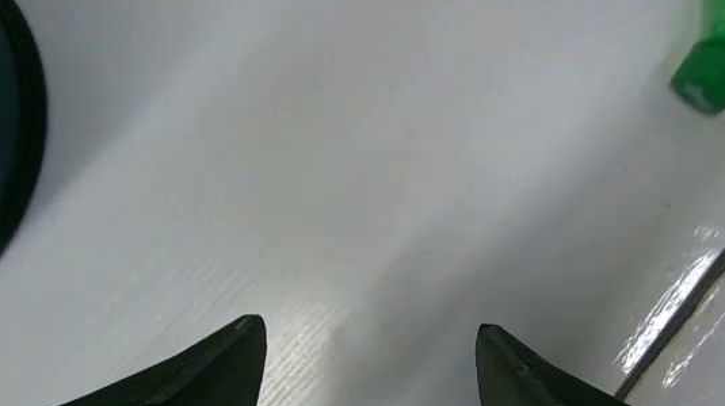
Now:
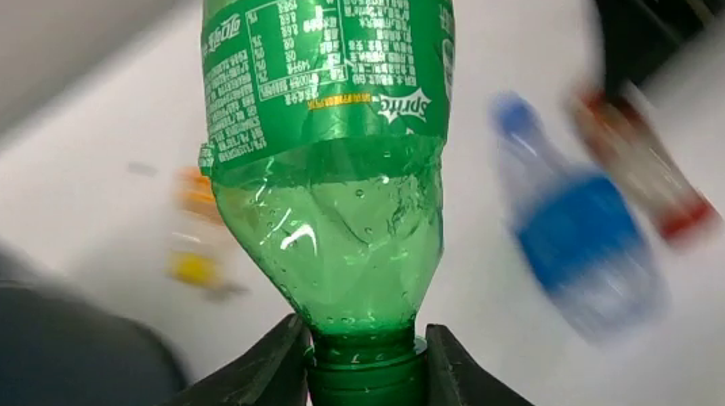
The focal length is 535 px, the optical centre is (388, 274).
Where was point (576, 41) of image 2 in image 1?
out of view
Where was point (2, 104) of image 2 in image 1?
out of view
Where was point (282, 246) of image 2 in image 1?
moved
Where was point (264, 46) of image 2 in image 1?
out of view
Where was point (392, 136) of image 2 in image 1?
moved
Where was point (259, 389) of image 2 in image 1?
on the gripper
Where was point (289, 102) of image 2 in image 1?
out of view
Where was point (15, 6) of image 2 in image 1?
out of view
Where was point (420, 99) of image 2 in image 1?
moved
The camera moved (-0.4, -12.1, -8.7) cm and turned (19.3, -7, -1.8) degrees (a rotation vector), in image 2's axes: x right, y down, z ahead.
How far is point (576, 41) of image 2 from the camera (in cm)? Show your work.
Same point in image 1: out of view, so can't triangulate
Depth by eye ≈ 52.5 cm
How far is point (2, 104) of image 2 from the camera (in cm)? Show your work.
Same point in image 1: out of view, so can't triangulate
Depth by eye ≈ 55.8 cm
